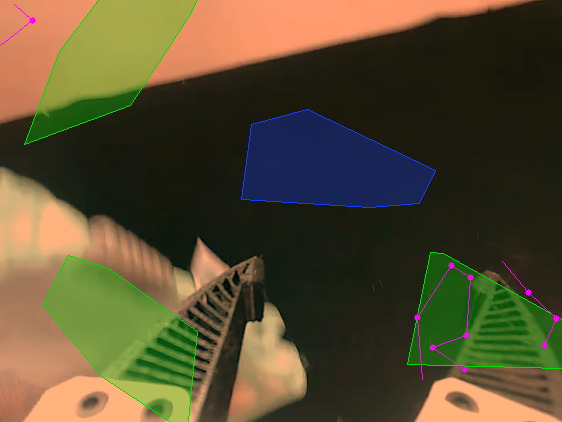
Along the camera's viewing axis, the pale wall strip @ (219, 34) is 40.7 cm out.
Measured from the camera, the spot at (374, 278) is 30.0 cm away.
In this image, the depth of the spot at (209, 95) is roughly 43.0 cm.
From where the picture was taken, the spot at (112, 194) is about 40.6 cm away.
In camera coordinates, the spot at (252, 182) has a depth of 36.8 cm.
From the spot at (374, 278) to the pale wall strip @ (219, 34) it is 28.9 cm.
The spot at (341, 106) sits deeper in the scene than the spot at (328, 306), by 7.7 cm.
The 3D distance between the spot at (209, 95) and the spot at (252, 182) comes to 12.8 cm.
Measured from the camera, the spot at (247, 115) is 40.4 cm away.
